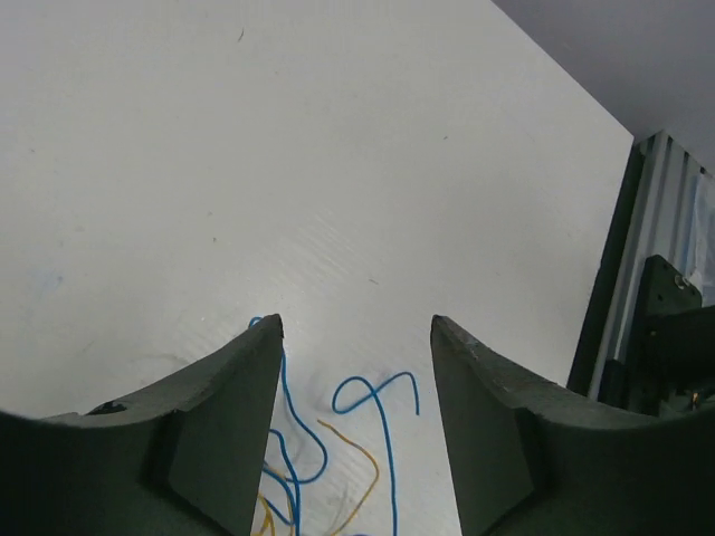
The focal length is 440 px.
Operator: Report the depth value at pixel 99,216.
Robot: 228 mm
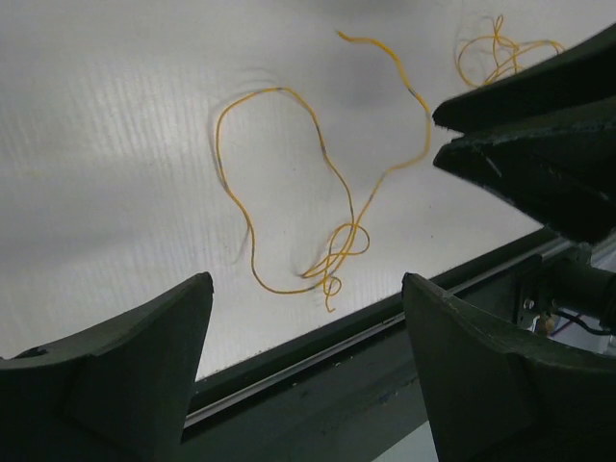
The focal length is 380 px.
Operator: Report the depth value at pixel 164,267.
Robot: 205 mm
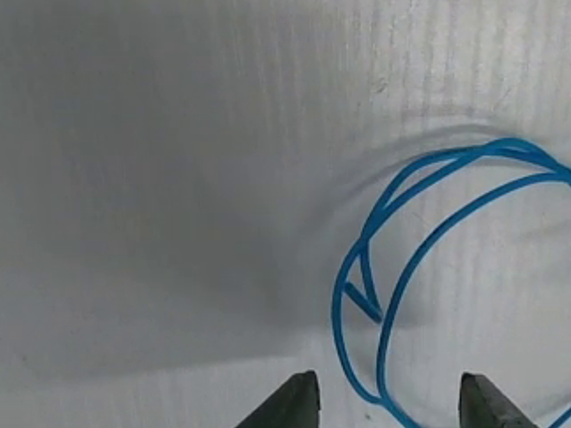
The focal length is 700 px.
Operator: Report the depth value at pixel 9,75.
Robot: 133 mm
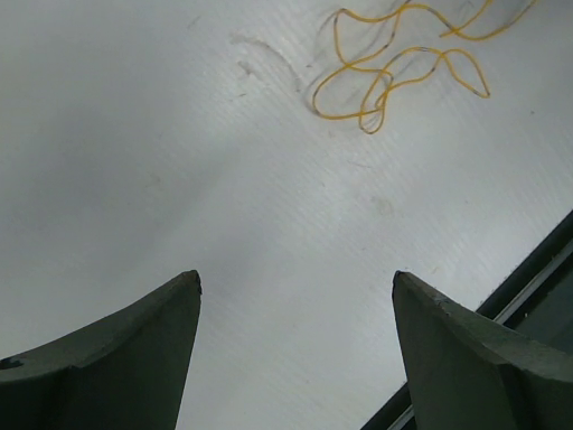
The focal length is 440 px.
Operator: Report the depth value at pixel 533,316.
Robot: 330 mm
